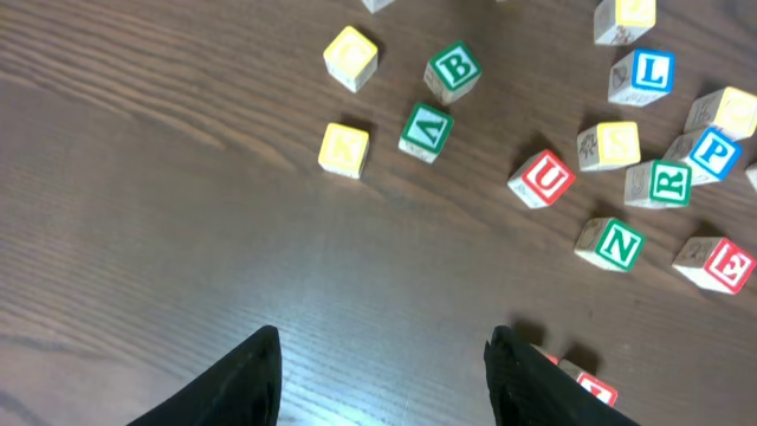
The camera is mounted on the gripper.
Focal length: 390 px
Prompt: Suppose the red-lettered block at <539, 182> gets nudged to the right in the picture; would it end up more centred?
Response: no

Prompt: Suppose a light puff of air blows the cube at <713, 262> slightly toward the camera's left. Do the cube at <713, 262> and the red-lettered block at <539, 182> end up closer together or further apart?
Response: closer together

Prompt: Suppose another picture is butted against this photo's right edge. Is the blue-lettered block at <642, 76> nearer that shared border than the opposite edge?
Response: yes

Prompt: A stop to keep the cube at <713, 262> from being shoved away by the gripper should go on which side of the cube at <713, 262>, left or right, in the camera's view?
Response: right

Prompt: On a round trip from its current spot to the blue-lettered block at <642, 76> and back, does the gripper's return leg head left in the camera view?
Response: yes

